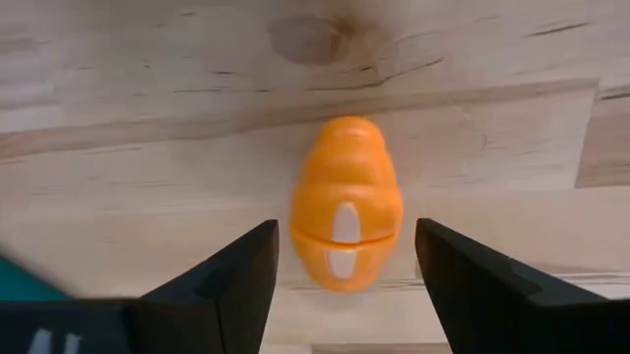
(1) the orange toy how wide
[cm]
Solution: Approximately 3.9 centimeters.
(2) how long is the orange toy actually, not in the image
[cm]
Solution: Approximately 6.4 centimeters.
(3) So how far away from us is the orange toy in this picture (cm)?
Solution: Approximately 10.4 centimeters.
